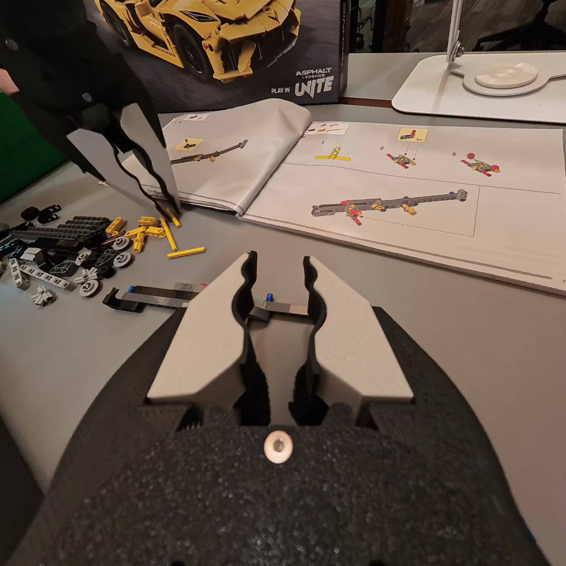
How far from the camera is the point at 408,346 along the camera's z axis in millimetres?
77

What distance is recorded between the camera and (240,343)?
0.08 m

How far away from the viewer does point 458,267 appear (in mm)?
179

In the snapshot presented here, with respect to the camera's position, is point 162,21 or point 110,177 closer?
point 110,177

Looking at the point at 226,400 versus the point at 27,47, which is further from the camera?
the point at 27,47

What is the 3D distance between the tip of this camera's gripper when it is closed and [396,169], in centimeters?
18.4

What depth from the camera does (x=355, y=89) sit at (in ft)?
1.19

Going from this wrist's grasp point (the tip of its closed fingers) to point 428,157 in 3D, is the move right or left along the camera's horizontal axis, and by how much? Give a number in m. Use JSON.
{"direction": "right", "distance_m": 0.153}

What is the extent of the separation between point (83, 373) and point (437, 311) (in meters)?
0.28

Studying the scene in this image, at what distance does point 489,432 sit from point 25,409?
12.50 inches

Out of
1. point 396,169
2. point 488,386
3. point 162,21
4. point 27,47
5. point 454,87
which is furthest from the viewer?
point 162,21

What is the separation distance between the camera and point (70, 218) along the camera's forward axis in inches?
12.41

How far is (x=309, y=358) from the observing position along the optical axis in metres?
0.07

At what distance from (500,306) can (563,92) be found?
29.8cm

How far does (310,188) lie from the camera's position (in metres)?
0.26

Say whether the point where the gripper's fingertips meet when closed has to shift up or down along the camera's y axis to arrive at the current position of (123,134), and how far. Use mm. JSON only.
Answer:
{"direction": "up", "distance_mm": 123}

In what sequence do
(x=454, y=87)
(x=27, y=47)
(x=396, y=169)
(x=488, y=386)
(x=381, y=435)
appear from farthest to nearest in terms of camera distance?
(x=454, y=87) → (x=396, y=169) → (x=27, y=47) → (x=488, y=386) → (x=381, y=435)

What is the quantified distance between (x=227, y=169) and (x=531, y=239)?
30.0 cm

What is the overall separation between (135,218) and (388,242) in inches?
11.30

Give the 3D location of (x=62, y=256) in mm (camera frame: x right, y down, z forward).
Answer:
(-248, -30, 266)

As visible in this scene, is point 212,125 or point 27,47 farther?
point 212,125

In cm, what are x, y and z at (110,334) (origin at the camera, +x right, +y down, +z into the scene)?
(-15.1, 4.5, 20.7)

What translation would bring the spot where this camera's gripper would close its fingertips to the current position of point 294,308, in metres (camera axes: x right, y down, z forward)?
(0.010, 0.035, 0.029)

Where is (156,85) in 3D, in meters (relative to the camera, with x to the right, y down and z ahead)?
(-0.216, -0.336, 0.405)

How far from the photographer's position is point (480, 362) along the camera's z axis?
0.15 m

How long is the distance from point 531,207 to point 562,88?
8.09 inches

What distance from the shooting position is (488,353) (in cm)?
14.9
